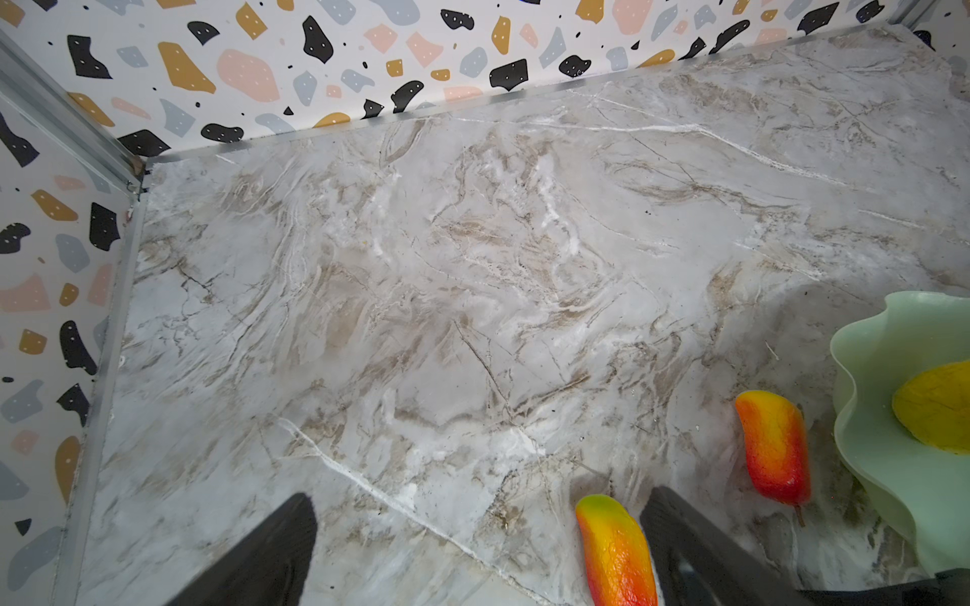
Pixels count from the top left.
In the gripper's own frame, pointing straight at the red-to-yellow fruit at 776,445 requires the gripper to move down.
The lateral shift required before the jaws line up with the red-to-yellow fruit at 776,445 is 22.9 cm to the right.
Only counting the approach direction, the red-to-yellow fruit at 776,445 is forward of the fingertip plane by 12.6 cm.
